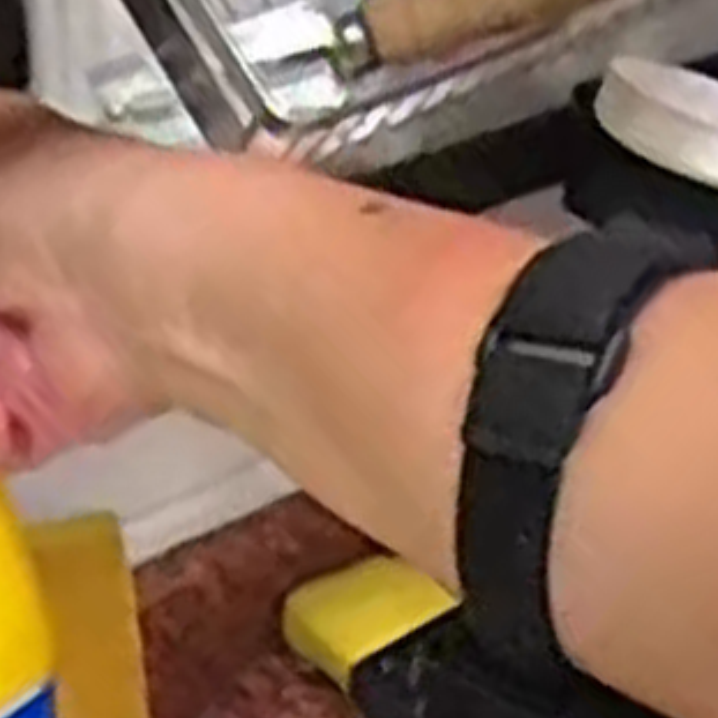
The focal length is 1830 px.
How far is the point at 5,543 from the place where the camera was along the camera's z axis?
47.4 cm

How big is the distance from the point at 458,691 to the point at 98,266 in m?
0.112

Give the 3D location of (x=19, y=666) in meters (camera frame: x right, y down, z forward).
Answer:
(-0.087, 0.079, 0.474)

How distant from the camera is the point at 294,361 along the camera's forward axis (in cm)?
33.7

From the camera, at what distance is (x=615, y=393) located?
0.939 feet

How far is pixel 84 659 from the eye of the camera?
653 millimetres

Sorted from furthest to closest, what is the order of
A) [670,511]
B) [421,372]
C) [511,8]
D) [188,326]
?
[511,8]
[188,326]
[421,372]
[670,511]

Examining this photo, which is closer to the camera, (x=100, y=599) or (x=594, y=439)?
(x=594, y=439)

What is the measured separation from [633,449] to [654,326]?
0.93 inches

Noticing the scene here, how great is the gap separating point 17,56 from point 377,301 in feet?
0.916

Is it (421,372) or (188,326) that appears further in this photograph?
(188,326)

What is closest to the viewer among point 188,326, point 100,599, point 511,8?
point 188,326

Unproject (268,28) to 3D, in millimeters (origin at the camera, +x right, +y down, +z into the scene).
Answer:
(-27, -98, 550)

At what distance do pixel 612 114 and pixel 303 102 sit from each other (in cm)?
16.4

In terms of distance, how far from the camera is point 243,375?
0.352 metres

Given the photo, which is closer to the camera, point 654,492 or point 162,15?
point 654,492

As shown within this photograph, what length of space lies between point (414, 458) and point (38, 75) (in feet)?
0.997

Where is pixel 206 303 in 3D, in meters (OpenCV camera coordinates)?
(-0.029, -0.011, 0.354)

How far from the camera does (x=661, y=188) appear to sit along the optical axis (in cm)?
70.4

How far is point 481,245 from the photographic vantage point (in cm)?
32.8

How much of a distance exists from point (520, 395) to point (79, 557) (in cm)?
37.8

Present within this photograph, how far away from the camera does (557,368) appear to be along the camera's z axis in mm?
296

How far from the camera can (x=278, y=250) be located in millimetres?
345
